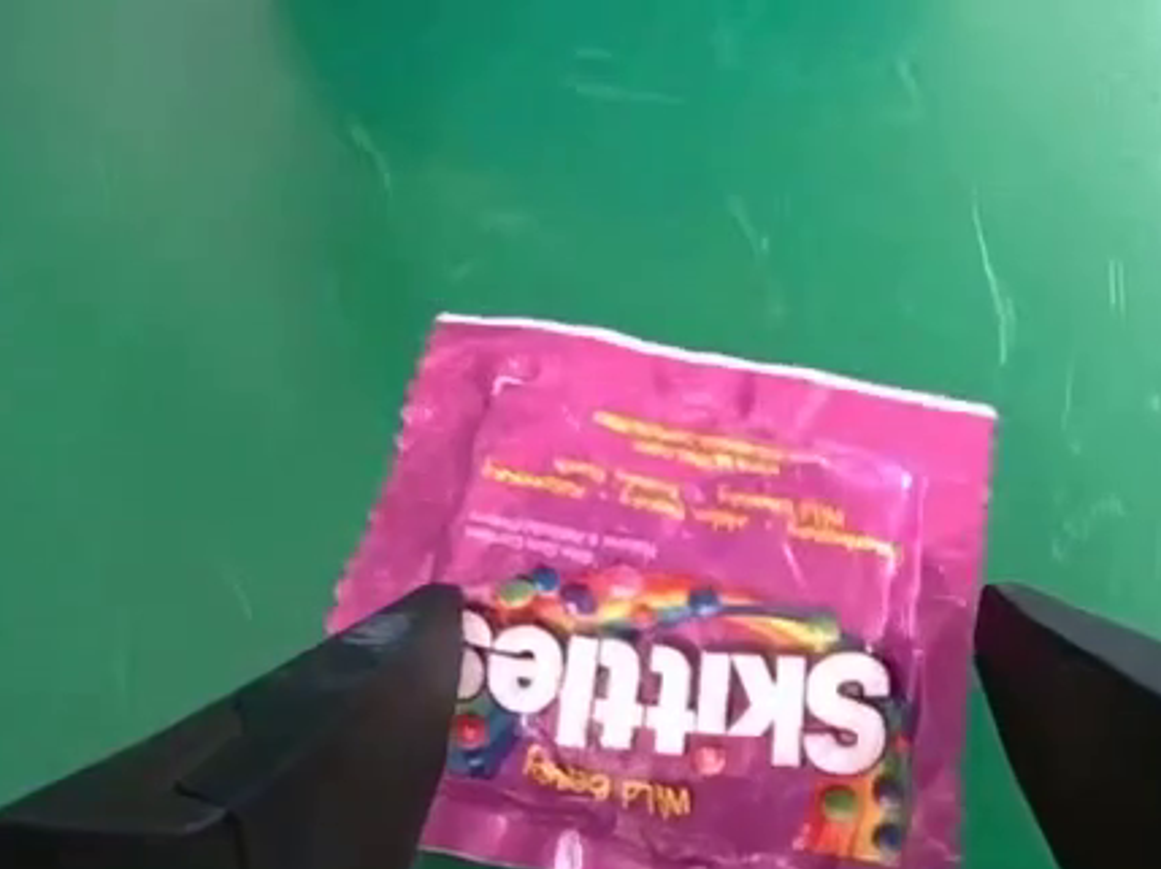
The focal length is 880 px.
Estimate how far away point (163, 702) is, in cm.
11.4
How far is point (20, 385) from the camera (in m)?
0.13
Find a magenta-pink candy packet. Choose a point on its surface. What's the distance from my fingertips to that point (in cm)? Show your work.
Where the fingertips would meet: at (741, 633), depth ≈ 10.9 cm
Magenta-pink candy packet: at (704, 637), depth ≈ 10.3 cm
Forward = object depth - fingertip depth = 10.3 - 10.9 = -0.6 cm
Right of the fingertips ≈ -0.5 cm
Down from the fingertips ≈ -0.1 cm
Total distance = √(forward² + right² + down²) = √((-0.6)² + (-0.5)² + (-0.1)²) = 0.8 cm
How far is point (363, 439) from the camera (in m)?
0.13
